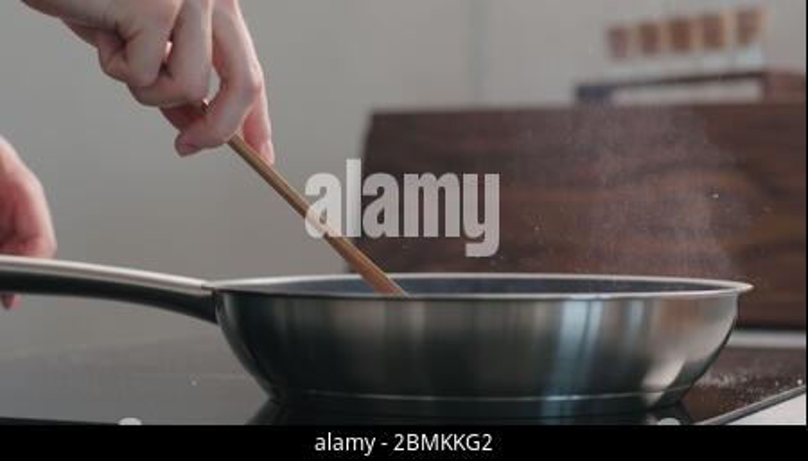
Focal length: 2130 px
Find the depth of the pan rim. Approx. 943mm
How much is the distance from the pan rim at x=329, y=295 to the wooden spatula at x=315, y=221? Approx. 86mm
If you measured straight from the spot at x=480, y=305 to the spot at x=395, y=223 with a ruler, what would you get? Approx. 124mm
the camera and the wooden spatula less than 600mm apart? Return a boolean. False
Determine whether the spot at x=702, y=201 is located at a distance greater than 1400mm from the camera. Return a boolean. False
What is the depth value of the spot at x=480, y=305? Approx. 933mm
please estimate depth for the spot at x=395, y=223 Approx. 1045mm
